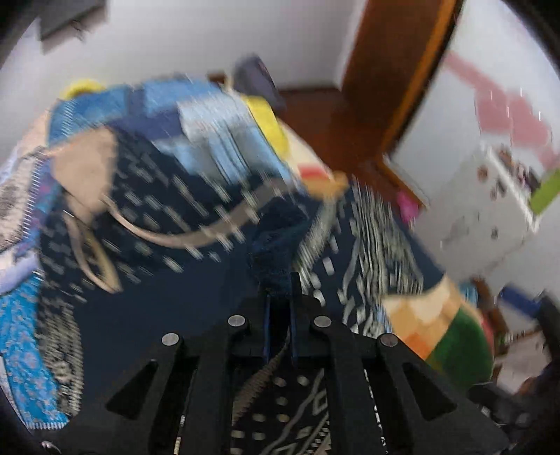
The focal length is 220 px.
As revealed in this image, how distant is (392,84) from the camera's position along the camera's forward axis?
1.29 meters

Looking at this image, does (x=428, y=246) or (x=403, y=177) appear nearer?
(x=428, y=246)

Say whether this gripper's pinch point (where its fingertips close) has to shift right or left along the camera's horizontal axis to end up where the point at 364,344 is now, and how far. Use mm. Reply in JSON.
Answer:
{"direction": "right", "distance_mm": 30}

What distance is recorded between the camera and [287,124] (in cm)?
133.8

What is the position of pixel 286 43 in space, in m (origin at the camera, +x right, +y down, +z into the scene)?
(0.040, -1.364, 1.182)

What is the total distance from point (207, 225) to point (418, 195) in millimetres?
1154

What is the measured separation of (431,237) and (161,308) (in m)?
0.95

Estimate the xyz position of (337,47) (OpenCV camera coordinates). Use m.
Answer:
(0.516, -1.618, 1.405)

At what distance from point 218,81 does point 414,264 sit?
829 mm

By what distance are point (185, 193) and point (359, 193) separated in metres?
0.20

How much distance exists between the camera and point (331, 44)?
1352 millimetres

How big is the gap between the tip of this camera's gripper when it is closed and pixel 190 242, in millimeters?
121

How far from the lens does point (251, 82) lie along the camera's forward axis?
114.9cm

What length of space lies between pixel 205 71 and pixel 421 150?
4.552 ft

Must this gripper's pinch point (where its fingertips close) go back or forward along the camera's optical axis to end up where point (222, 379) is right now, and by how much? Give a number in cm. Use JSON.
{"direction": "back", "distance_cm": 8.5}

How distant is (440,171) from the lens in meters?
0.85

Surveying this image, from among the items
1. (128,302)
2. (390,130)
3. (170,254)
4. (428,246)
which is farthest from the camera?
(390,130)

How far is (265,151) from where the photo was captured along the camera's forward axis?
1.040ft

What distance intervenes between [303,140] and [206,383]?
1.36m

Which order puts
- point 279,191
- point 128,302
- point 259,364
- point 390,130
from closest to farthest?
point 259,364, point 128,302, point 279,191, point 390,130

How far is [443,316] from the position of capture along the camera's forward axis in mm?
206

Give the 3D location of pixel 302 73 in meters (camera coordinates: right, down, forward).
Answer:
(0.188, -1.314, 1.516)

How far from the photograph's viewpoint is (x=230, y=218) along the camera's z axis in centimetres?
22.1

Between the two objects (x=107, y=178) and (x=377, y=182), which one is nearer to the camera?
(x=107, y=178)

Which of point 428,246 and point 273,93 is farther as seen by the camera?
point 273,93

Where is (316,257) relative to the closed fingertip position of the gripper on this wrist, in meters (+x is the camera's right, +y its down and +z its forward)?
(0.034, -0.005, 0.069)

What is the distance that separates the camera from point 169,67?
909 millimetres
